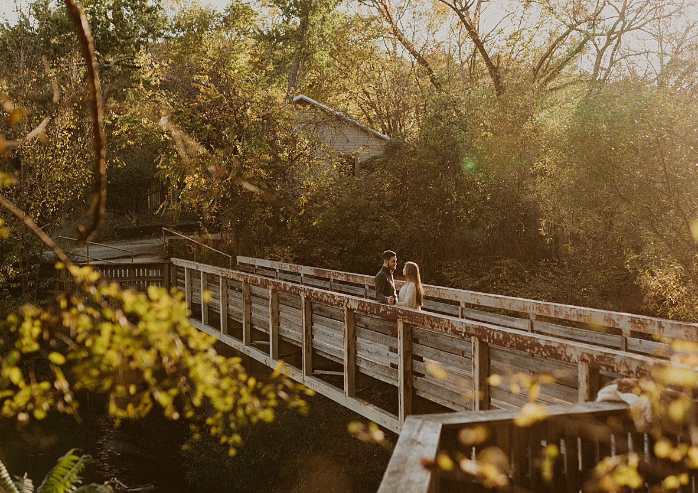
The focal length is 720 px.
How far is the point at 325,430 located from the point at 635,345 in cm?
894

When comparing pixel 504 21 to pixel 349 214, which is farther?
pixel 504 21

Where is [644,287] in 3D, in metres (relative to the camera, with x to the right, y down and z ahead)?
(6.30, 0.88, 15.11)

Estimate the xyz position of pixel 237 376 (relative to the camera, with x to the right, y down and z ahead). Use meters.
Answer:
(-0.89, 1.05, 5.90)

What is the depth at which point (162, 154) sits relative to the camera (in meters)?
19.8

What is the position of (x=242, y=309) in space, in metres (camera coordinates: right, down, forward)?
(-2.11, 1.26, 14.56)

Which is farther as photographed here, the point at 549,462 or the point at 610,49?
the point at 610,49

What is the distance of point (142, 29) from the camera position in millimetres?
37122

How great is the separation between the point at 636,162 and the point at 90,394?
652 inches

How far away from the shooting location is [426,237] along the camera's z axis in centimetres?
2137

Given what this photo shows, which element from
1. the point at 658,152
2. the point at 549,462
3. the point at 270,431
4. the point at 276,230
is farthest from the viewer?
the point at 276,230

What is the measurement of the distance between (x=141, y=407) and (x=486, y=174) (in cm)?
1757

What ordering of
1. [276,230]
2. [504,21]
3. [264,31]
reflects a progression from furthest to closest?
1. [264,31]
2. [504,21]
3. [276,230]

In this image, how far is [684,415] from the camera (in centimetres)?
392

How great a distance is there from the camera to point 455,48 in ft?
101

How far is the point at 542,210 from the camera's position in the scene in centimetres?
2011

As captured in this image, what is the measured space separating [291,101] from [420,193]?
5.24 metres

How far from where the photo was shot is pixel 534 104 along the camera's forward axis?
898 inches

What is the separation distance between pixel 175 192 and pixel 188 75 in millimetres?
3461

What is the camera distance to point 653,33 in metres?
26.3

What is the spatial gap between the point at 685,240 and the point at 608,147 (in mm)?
2388

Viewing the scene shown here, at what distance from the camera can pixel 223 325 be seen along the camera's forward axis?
48.7 ft

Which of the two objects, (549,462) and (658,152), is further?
(658,152)
